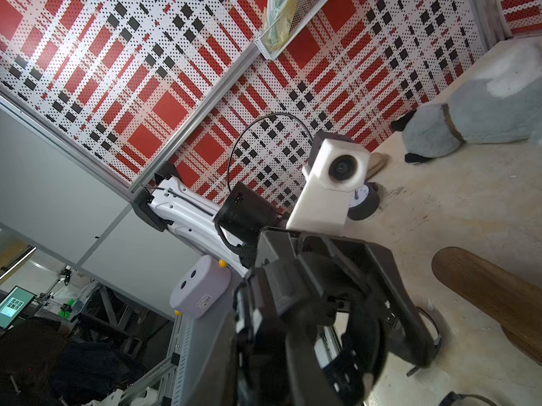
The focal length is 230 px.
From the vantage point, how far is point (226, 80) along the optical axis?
0.55 m

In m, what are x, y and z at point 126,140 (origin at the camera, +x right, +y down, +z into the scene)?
(-0.398, -0.161, 0.598)

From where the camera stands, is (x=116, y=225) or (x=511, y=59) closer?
(x=511, y=59)

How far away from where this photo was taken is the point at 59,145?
0.56 metres

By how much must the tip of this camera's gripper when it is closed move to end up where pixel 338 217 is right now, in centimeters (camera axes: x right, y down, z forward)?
(6.3, -3.8, 10.8)

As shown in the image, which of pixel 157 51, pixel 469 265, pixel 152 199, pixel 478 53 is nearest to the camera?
pixel 469 265

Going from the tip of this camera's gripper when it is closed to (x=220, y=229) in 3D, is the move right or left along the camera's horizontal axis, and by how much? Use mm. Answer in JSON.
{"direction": "left", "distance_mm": 71}

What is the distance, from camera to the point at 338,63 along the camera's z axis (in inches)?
23.96

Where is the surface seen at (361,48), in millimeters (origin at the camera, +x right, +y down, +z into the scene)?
(235, -377, 605)

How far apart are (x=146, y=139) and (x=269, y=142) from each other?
34.4 centimetres

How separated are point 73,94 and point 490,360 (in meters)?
0.90

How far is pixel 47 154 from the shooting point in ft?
1.94

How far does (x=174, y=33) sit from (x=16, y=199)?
662mm

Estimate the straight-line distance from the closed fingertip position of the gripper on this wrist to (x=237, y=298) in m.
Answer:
0.01

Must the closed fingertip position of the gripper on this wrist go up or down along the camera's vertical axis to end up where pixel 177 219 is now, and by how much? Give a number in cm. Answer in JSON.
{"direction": "up", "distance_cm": 2.3}

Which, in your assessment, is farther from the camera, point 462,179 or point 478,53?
point 478,53

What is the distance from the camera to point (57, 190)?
64.6cm

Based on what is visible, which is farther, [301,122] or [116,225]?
[116,225]

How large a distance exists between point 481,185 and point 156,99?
717 millimetres

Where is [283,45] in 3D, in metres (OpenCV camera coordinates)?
(0.024, -0.314, 0.484)

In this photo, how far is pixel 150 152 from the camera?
623 millimetres

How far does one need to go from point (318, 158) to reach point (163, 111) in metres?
0.55

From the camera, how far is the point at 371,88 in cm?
65.7

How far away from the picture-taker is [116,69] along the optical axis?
52.2cm

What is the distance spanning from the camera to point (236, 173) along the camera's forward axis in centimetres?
69.2

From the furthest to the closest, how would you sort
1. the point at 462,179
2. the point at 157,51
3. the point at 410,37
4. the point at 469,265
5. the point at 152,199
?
the point at 410,37
the point at 157,51
the point at 462,179
the point at 152,199
the point at 469,265

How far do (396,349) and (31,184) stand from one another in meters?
0.93
